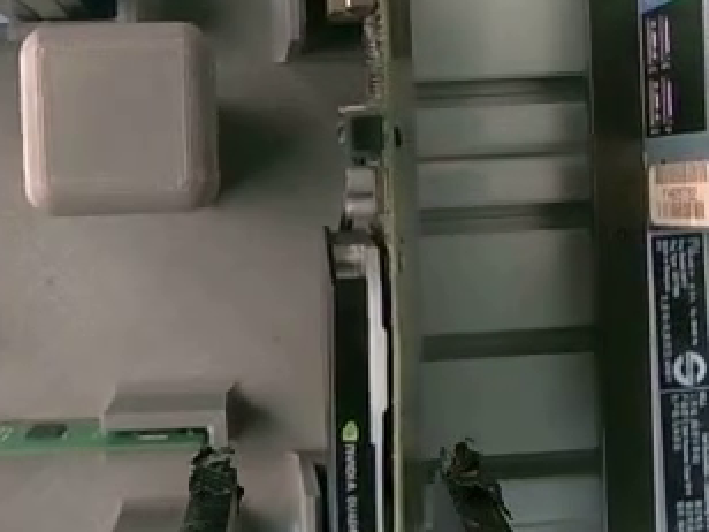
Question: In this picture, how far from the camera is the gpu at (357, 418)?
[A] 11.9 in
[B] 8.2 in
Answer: [B] 8.2 in

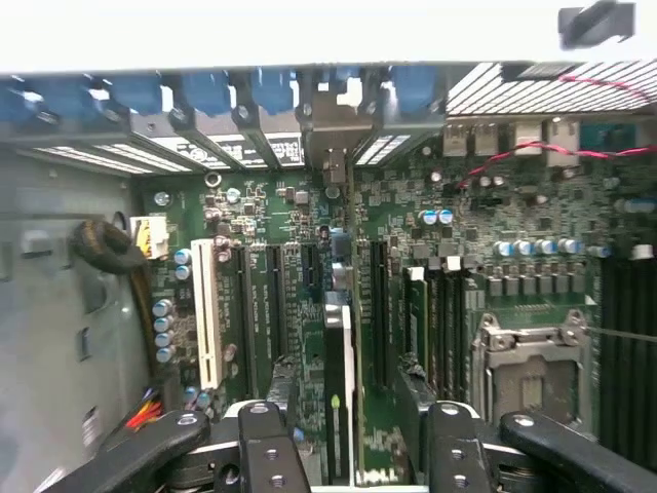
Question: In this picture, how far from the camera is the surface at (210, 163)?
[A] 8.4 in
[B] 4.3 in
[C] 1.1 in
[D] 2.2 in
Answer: [A] 8.4 in

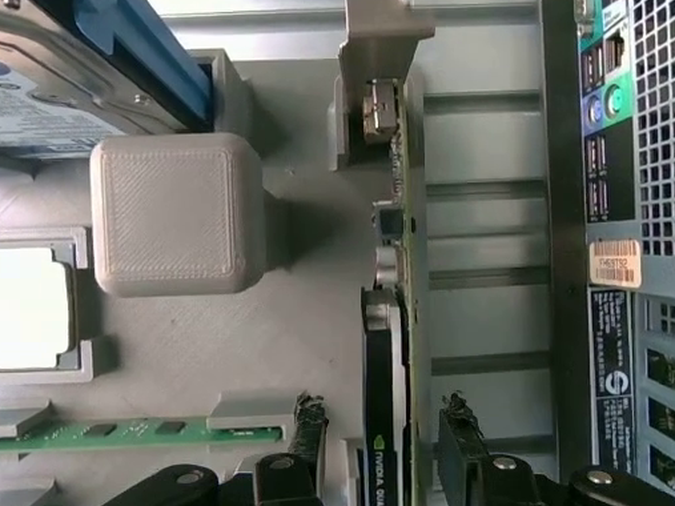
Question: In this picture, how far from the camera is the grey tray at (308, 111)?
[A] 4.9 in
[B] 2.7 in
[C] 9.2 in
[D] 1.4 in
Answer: [C] 9.2 in

